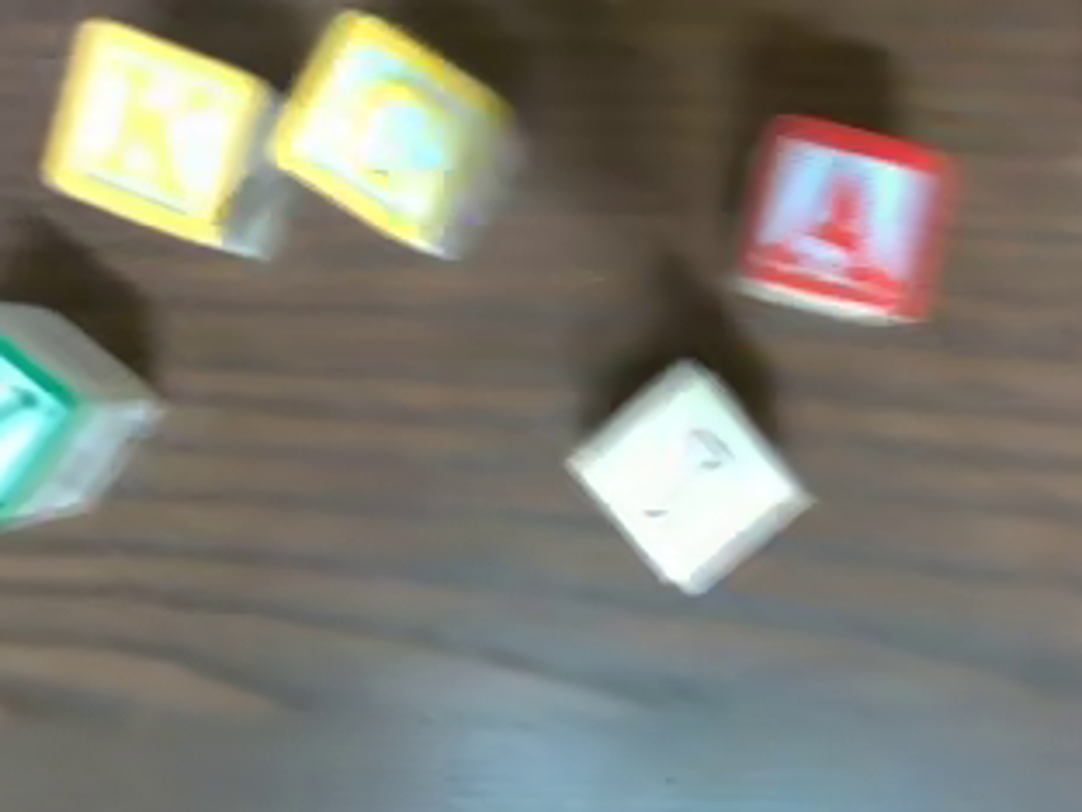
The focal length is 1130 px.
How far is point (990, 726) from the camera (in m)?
0.244
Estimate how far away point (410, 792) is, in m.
0.246
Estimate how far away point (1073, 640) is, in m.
0.241
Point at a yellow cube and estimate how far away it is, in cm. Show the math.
Pixel: (393, 137)
Endpoints: (352, 209), (444, 62)
Apparent span = √((444 - 352)² + (209 - 62)²) = 173 px
Physical span ≈ 3.0 cm
Distance from the camera = focal length × physical span / apparent span = 1130 × 3.0 / 173 = 19.6 cm
